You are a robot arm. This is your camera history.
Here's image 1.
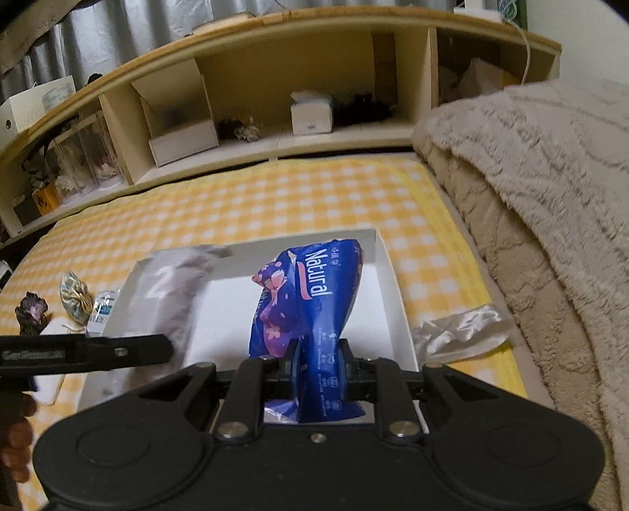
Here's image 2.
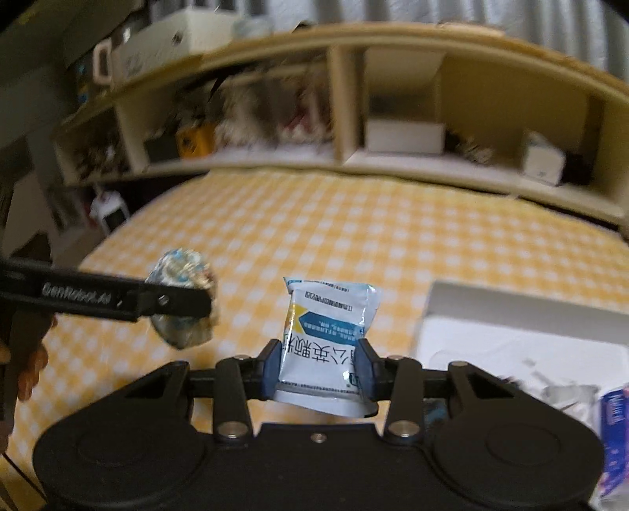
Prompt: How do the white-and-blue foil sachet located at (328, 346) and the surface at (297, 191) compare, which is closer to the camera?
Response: The white-and-blue foil sachet located at (328, 346)

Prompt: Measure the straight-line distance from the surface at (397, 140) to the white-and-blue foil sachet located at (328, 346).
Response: 0.563 m

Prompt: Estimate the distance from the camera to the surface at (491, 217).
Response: 0.423 m

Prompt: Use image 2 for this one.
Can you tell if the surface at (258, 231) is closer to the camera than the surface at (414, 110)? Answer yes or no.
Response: Yes

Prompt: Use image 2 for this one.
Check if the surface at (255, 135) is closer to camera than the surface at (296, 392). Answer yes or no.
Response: No

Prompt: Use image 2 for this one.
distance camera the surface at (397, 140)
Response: 0.573 m

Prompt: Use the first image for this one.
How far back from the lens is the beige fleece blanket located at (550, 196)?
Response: 0.211 m

